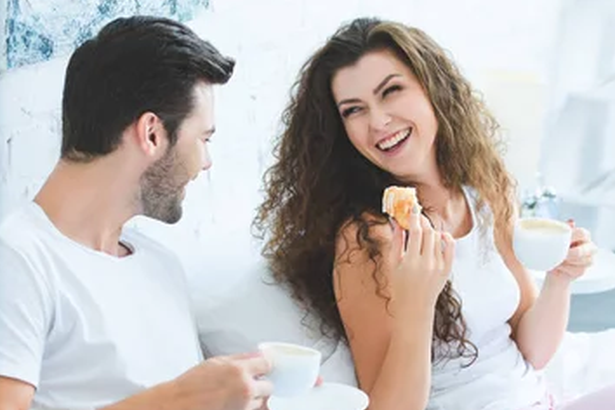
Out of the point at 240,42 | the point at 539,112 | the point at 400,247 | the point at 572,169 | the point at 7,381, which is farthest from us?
the point at 572,169

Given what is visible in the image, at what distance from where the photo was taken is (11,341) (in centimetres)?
164

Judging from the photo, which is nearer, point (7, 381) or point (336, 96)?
point (7, 381)

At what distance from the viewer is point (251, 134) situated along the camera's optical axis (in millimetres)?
2667

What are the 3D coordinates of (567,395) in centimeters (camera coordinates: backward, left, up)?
(-256, -46, -34)

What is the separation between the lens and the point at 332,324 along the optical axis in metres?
2.22

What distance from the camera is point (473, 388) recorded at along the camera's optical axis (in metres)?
2.27

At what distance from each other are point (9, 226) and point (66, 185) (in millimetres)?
106

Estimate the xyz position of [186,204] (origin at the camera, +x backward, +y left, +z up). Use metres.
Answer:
(-2.49, 0.21, 0.00)

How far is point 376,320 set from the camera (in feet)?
7.03

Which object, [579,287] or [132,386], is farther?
[579,287]

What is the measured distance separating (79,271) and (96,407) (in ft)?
0.56

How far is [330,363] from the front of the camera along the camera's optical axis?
2.18 meters

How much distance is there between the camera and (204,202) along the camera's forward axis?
2.55 metres

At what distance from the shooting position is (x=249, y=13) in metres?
2.60

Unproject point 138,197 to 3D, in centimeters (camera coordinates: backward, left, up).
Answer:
(-186, 22, 1)

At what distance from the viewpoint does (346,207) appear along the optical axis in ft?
7.53

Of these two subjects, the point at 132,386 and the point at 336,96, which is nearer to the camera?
the point at 132,386

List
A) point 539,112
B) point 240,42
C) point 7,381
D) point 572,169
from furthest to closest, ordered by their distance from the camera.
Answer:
point 572,169
point 539,112
point 240,42
point 7,381

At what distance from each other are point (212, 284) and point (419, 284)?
355 millimetres

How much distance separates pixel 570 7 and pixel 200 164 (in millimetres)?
2346

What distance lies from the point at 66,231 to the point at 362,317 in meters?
0.53

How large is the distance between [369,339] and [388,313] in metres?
0.06
